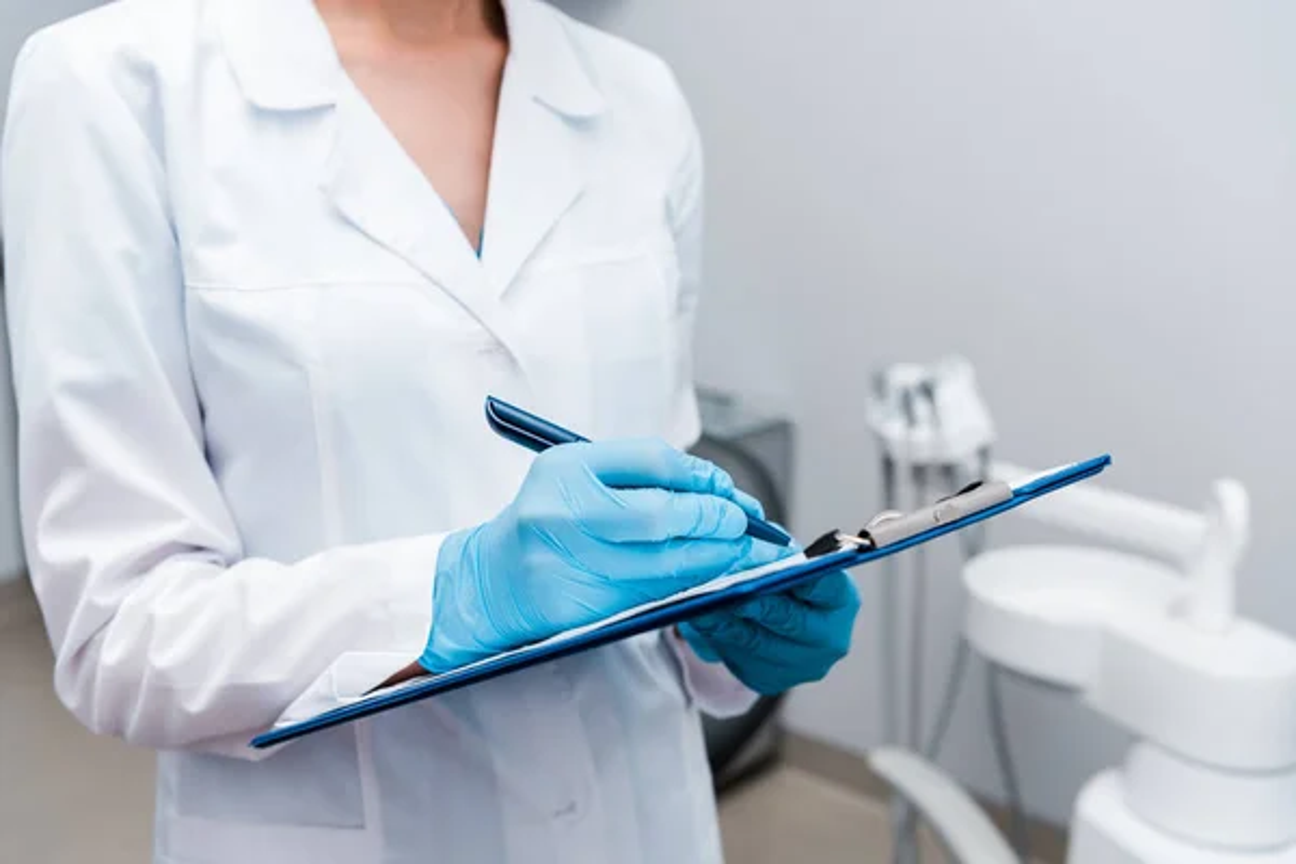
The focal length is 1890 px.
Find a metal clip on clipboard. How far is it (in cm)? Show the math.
Pixel: (914, 519)
Endpoints: (806, 554), (1011, 489)
Span in pixels = √((1011 - 806)² + (554 - 489)²) = 215 px
Real span ≈ 7.1 cm
Distance = focal length × real span / span in pixels = 1890 × 7.1 / 215 = 62.4 cm
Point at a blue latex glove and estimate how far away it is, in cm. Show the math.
Pixel: (584, 545)
Endpoints: (433, 614), (731, 480)
Span in pixels = √((731 - 433)² + (614 - 480)²) = 327 px
Real span ≈ 11.4 cm
Distance = focal length × real span / span in pixels = 1890 × 11.4 / 327 = 65.9 cm
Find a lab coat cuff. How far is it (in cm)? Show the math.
Pixel: (383, 631)
Endpoints: (286, 724), (443, 534)
Span in pixels = √((443 - 286)² + (724 - 534)²) = 246 px
Real span ≈ 9.3 cm
Distance = focal length × real span / span in pixels = 1890 × 9.3 / 246 = 71.5 cm
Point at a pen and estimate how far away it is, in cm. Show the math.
Pixel: (556, 437)
Endpoints: (487, 409), (791, 541)
Span in pixels = √((791 - 487)² + (541 - 409)²) = 331 px
Real span ≈ 11.7 cm
Distance = focal length × real span / span in pixels = 1890 × 11.7 / 331 = 66.8 cm
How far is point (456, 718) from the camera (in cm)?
77.6
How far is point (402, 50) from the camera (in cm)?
83.7
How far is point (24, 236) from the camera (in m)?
0.723
